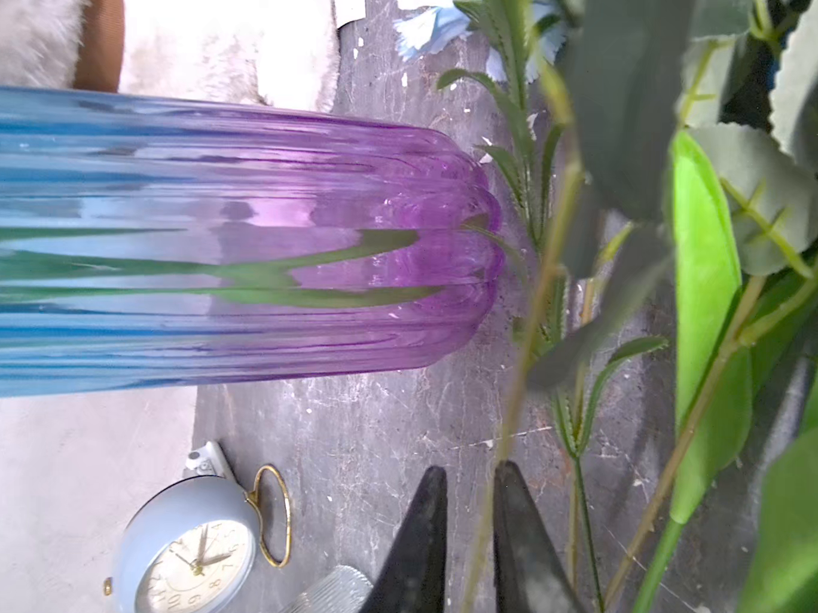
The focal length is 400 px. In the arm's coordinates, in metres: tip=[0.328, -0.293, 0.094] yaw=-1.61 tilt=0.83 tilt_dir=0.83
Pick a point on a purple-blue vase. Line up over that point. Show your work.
Purple-blue vase: at (206, 233)
Where the gripper would land: (603, 406)
Offset right in the image ≈ -0.060 m
Offset up in the image ≈ 0.059 m
Image right, in the arm's axes = (cos(yaw), sin(yaw)) = (cos(-1.61), sin(-1.61)) = (-0.039, -0.999)
Image up, in the arm's axes = (-sin(yaw), cos(yaw)) = (0.999, -0.039)
Move = offset right × image right + offset up × image up = -0.060 × (-0.039, -0.999) + 0.059 × (0.999, -0.039) = (0.061, 0.058) m
New position = tip + move = (0.328, -0.293) + (0.061, 0.058) = (0.389, -0.235) m
Distance to move = √(0.061² + 0.058²) = 0.084 m
Lined up before the move (within 0.02 m)? 0.084 ≥ 0.02, so no
